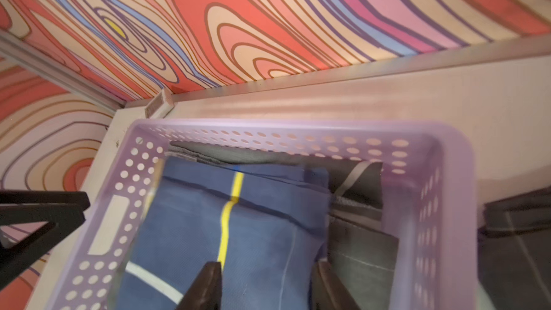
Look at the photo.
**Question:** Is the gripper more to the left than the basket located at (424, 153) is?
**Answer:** yes

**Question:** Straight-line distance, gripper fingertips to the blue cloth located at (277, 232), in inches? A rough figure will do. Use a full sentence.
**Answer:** The distance separating the blue cloth located at (277, 232) from the fingertips is 3 in.

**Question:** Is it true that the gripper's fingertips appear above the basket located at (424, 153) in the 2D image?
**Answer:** No.

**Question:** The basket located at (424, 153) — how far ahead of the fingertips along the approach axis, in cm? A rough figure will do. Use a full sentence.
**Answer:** The basket located at (424, 153) lies ahead of the gripper tips, along the gripper axis, by 5 cm.

